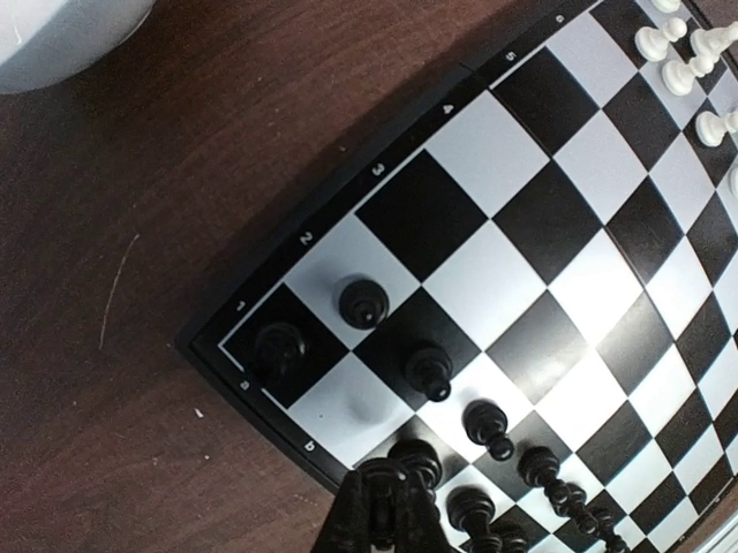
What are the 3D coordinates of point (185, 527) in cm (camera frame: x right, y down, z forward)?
(-9.7, 11.9, 15.2)

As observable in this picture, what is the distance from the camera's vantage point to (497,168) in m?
0.12

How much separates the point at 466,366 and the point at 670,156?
0.12 meters

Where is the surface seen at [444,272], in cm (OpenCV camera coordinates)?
(2.1, -0.5, 12.5)

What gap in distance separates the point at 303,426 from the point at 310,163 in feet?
0.31

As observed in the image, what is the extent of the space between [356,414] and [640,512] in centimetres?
15.6

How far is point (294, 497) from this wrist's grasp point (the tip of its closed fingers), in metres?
0.08

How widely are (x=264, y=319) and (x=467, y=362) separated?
7.0cm

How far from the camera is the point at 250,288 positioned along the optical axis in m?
0.12

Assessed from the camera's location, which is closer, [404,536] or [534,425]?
[404,536]

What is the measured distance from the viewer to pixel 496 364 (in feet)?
0.42

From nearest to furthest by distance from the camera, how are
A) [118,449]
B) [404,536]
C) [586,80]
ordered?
[404,536] → [586,80] → [118,449]

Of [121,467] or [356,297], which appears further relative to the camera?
[121,467]

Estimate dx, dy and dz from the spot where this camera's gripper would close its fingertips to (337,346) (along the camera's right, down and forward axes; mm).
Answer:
(-15, -34, 33)

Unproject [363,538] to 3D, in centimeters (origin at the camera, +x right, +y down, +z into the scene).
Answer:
(-0.3, 5.0, 6.6)

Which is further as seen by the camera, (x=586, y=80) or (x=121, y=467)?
(x=121, y=467)

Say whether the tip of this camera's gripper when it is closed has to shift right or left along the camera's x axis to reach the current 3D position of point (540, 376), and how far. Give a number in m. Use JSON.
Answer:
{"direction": "right", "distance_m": 0.057}

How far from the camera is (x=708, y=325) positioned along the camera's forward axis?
0.13m

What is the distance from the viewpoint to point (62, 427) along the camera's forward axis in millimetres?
144

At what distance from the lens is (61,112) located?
0.412 ft

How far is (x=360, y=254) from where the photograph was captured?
123mm

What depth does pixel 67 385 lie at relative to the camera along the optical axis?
0.462 feet

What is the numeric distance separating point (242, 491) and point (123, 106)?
0.574ft

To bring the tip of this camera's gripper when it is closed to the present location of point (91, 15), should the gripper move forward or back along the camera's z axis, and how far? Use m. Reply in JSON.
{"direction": "back", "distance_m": 0.017}

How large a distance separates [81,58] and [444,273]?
0.15 metres

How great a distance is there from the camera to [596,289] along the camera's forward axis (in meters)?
0.13

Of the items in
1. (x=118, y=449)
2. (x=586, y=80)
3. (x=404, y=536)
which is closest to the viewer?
(x=404, y=536)
